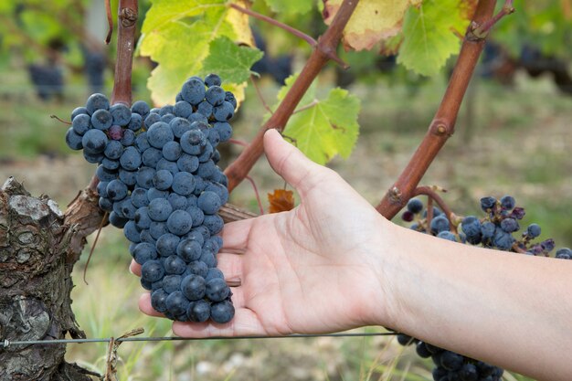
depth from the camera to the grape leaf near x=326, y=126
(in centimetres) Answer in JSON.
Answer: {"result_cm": 72.9}
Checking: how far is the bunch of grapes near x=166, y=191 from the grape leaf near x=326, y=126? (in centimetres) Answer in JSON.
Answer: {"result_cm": 19.1}
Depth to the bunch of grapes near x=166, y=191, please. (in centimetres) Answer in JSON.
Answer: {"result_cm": 57.1}
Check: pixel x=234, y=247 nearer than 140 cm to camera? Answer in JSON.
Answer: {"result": true}
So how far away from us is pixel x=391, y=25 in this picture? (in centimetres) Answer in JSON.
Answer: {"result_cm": 68.9}
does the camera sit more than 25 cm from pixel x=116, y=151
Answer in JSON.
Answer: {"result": true}
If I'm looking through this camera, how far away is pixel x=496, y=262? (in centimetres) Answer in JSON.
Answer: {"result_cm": 57.5}
